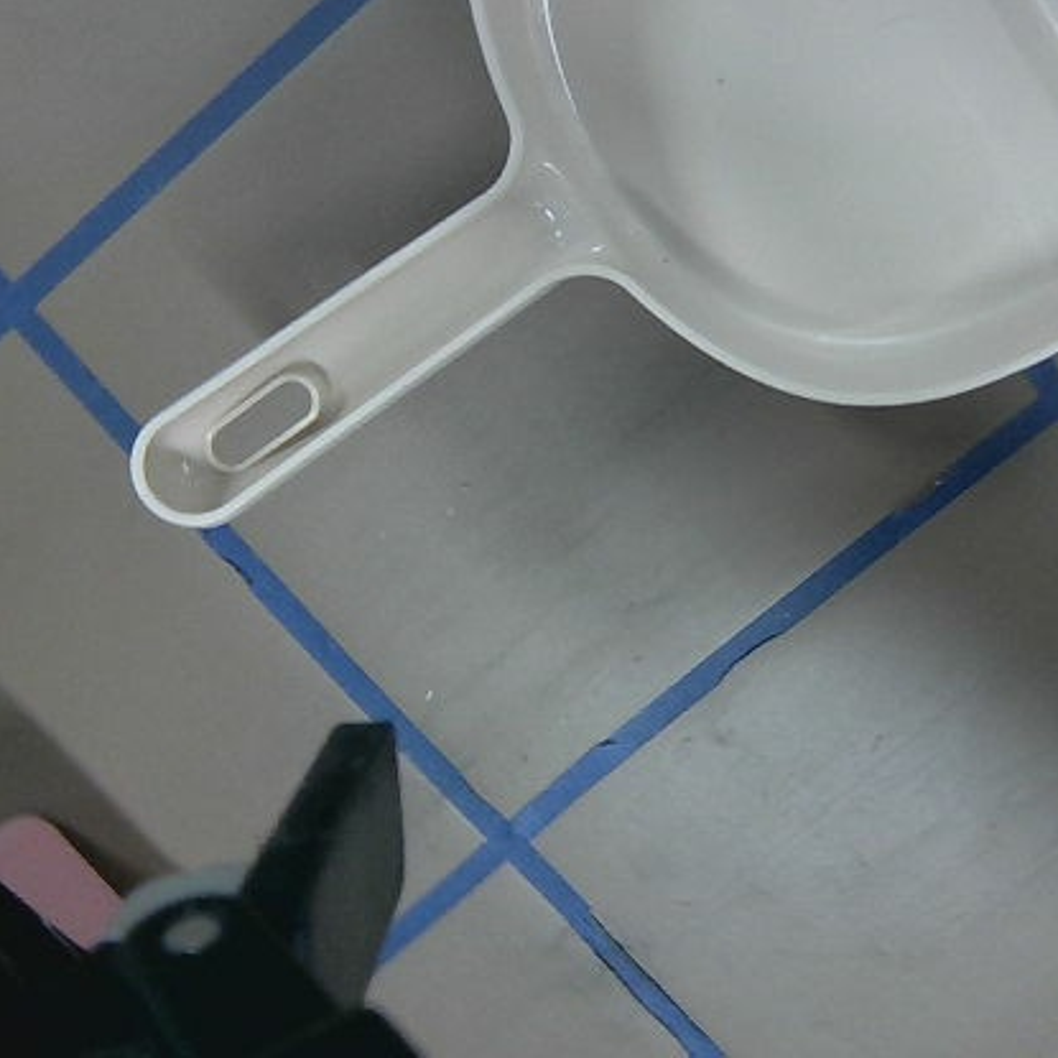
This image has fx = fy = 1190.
Planning a pinch grasp on the dustpan handle @ [261, 419]: how wide is it (centimetres)? Answer: 3.0 centimetres
The dustpan handle @ [261, 419] — depth (centimetres)? Answer: 30.6 centimetres
How long does the dustpan handle @ [261, 419] measure from end to end (centimetres)? Answer: 12.2 centimetres
